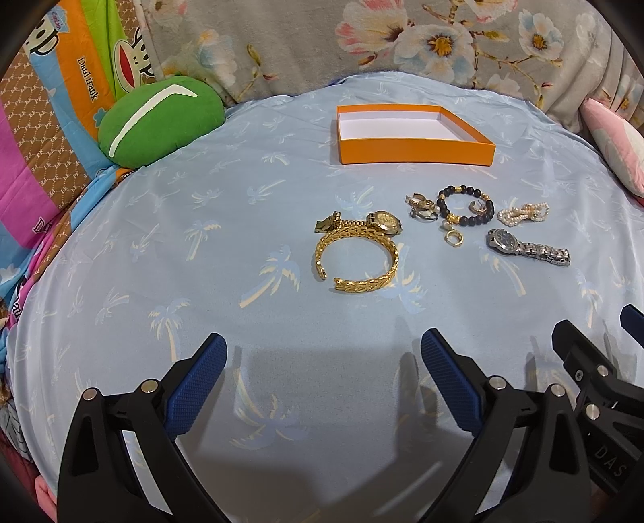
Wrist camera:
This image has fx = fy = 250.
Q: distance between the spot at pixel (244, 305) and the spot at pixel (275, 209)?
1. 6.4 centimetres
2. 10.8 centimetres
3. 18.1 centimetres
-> 2
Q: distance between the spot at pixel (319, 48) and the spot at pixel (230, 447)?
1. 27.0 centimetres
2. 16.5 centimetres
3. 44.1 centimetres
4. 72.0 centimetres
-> 4
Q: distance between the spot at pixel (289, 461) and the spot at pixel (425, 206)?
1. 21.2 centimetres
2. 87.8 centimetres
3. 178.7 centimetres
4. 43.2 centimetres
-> 1
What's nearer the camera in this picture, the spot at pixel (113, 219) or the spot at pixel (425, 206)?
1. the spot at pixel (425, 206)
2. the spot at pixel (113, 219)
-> 1
